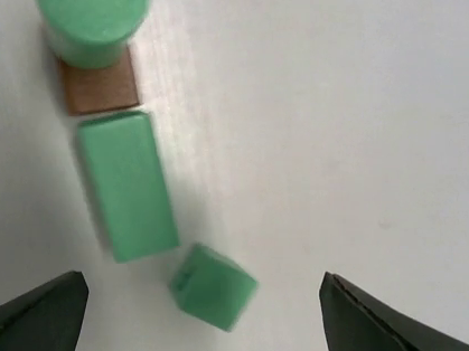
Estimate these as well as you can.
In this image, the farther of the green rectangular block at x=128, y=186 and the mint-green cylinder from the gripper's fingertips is the mint-green cylinder.
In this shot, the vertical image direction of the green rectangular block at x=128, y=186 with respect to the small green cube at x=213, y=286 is up.
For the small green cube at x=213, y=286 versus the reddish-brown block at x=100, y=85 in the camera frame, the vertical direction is down.
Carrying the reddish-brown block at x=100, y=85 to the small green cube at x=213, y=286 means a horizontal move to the right in the frame.
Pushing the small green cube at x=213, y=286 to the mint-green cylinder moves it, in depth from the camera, closer
